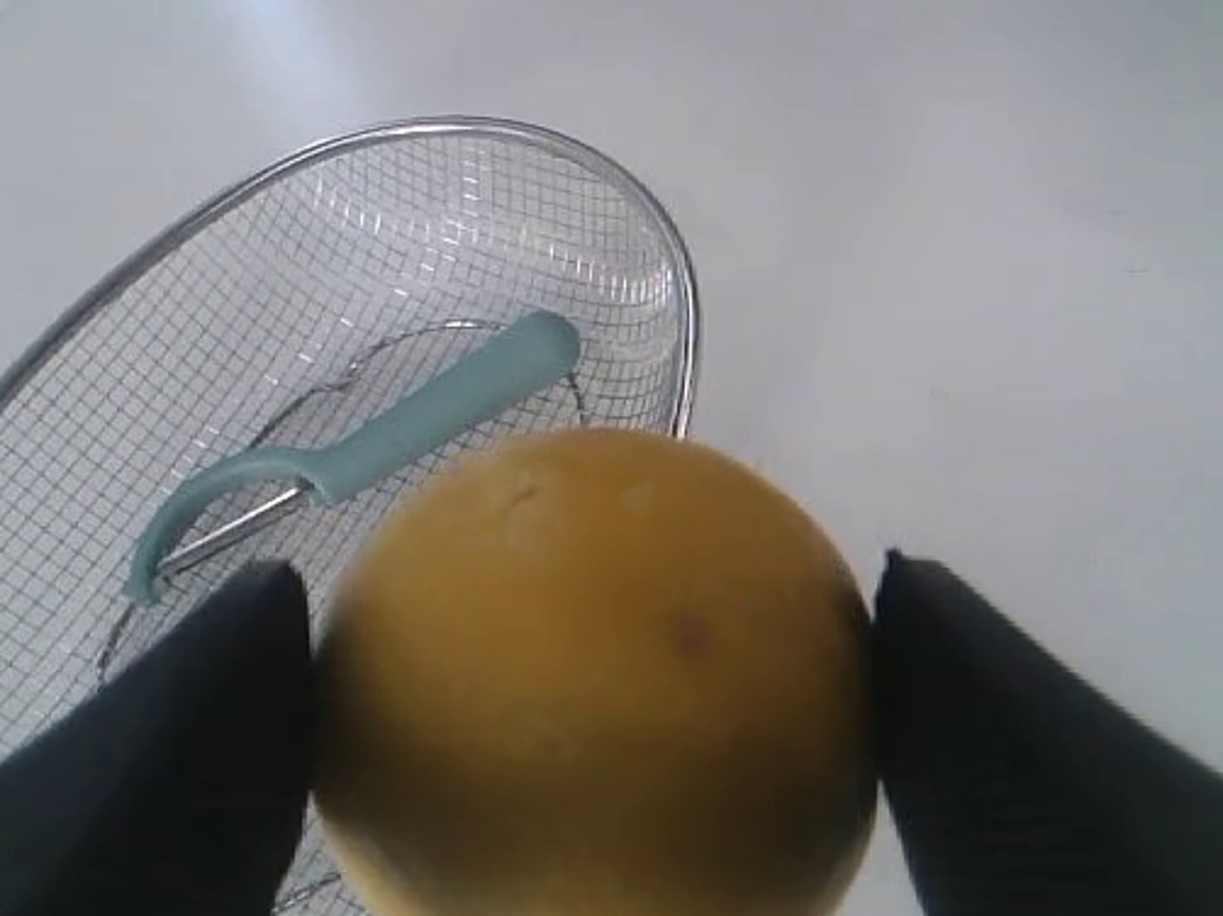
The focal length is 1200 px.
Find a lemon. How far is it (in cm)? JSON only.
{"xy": [593, 700], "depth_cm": 9.9}
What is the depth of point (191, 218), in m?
0.399
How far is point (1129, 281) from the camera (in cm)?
39.8
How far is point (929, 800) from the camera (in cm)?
10.2
